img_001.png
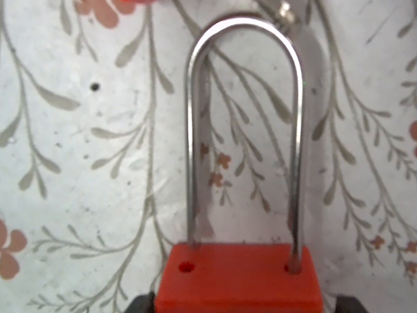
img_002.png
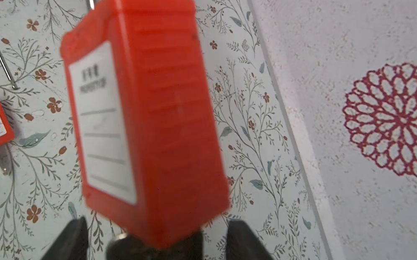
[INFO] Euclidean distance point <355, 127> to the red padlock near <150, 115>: 58.1cm
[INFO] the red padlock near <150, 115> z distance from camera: 5.3cm
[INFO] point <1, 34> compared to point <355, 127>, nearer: Point <1, 34>
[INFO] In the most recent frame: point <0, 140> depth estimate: 23.8cm
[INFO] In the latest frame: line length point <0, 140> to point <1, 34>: 11.3cm
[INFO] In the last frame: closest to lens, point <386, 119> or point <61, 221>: Point <61, 221>
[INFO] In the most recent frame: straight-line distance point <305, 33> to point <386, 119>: 19.5cm
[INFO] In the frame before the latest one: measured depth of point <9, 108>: 9.5cm
